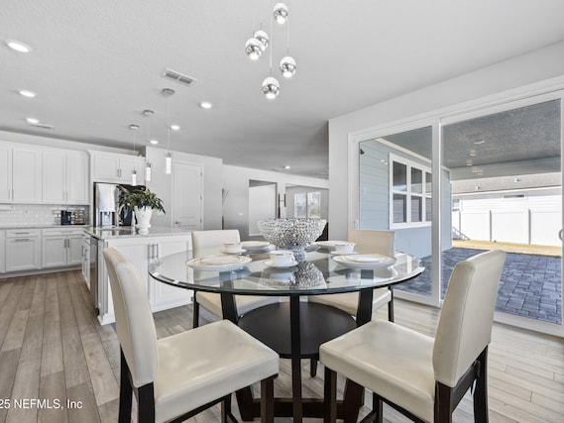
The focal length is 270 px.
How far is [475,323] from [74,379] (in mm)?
2304

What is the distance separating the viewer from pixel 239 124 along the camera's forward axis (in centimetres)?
438

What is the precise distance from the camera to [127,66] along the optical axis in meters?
2.65

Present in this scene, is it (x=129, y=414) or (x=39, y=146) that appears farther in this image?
(x=39, y=146)

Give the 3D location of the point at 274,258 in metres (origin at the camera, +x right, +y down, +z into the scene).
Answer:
(-0.04, 0.24, 1.39)

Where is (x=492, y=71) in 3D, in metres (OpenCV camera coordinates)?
(2.06, -1.37, 2.54)

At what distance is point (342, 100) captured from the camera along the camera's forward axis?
3393mm

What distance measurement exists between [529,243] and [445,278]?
0.89 meters

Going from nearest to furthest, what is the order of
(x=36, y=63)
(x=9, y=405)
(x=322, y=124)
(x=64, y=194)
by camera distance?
(x=9, y=405), (x=36, y=63), (x=322, y=124), (x=64, y=194)

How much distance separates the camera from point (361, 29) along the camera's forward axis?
2.07 metres

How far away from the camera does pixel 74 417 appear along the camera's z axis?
57.7 inches

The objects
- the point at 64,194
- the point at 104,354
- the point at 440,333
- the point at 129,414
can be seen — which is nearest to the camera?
the point at 440,333

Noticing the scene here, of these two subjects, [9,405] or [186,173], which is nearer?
[9,405]

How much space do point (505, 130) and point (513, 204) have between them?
0.89 m

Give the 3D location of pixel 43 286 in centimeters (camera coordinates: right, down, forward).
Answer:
(-349, 110, 406)

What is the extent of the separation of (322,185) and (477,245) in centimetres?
817

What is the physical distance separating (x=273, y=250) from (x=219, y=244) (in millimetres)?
573

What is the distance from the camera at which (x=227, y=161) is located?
7364 mm

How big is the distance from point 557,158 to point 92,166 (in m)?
6.72

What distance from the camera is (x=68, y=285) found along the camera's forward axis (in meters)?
4.14

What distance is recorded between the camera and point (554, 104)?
91.0 inches

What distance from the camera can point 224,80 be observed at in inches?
115
